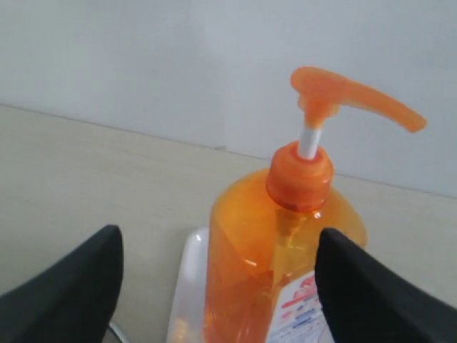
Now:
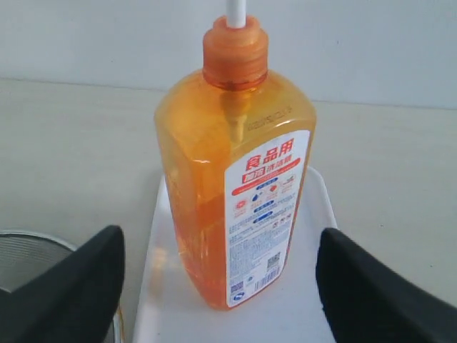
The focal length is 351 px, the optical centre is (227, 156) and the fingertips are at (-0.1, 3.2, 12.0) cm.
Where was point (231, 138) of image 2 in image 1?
[290, 257]
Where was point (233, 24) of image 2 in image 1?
[305, 155]
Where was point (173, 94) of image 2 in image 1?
[232, 192]
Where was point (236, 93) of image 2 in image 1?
[297, 214]
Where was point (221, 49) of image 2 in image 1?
[289, 175]
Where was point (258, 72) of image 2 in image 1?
[321, 198]
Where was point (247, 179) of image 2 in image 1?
[298, 294]
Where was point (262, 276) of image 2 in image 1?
out of view
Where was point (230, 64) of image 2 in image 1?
[296, 190]
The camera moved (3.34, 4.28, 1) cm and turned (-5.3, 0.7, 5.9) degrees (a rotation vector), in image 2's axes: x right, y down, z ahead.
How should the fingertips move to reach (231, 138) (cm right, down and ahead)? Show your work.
Same point in image 1: (290, 257)
Lens distortion: small
Without the rotation = (290, 257) rotated by (5.3, -0.7, -5.9) degrees = (292, 216)
Disparity in y = 216 - 138 = 78 px
Pixels from centre = 216 - 156 = 60 px
Depth = (focal length · move down - pixels from centre · move ahead) / disparity = (351 · 4.28 - 60 · 1) / 78 = (1502.28 - 60) / 78 = 1442.28 / 78 = 18.5 cm
Right of the camera = (x - centre x) · depth / focal length = (231 - 227) · 18.5 / 351 = 0.2 cm
Down from the camera = (y - centre y) · depth / focal length = (138 - 156) · 18.5 / 351 = -0.9 cm
Offset = (right, down, depth) - fingertips = (0.2, -0.9, 18.5) - (-0.1, 3.2, 12.0) = (0.3, -4.1, 6.5) cm
Between the fingers? no
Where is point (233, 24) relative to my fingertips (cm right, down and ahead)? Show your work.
Same point in image 1: (305, 155)
Lens distortion: small
Without the rotation = (305, 155) rotated by (5.3, -0.7, -5.9) degrees = (299, 115)
Disparity in y = 115 - 24 = 91 px
Pixels from centre = 115 - 156 = -41 px
Depth = (focal length · move down - pixels from centre · move ahead) / disparity = (351 · 4.28 - (-41) · 1) / 91 = (1502.28 - (-41)) / 91 = 1543.28 / 91 = 17.0 cm
Right of the camera = (x - centre x) · depth / focal length = (233 - 227) · 17.0 / 351 = 0.3 cm
Down from the camera = (y - centre y) · depth / focal length = (24 - 156) · 17.0 / 351 = -6.4 cm
Offset = (right, down, depth) - fingertips = (0.3, -6.4, 17.0) - (-0.1, 3.2, 12.0) = (0.4, -9.6, 5.0) cm
Between the fingers? no
